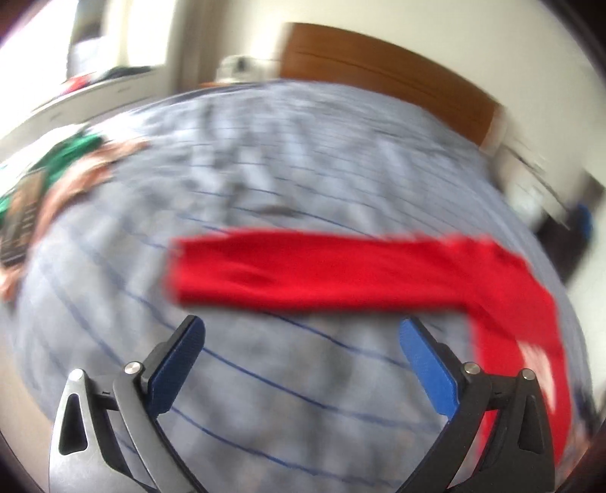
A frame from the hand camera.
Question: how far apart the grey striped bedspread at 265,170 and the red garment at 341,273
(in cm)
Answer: 20.7cm.

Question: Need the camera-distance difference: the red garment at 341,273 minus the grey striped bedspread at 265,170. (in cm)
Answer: -12.2cm.

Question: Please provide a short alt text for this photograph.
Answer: Robot gripper facing a red garment on a bed

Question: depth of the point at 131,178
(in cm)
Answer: 25.0cm.

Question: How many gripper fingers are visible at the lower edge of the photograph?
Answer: Two

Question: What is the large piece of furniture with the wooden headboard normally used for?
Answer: Sleeping or resting

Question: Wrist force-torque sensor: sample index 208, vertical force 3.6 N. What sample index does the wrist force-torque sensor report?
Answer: 208

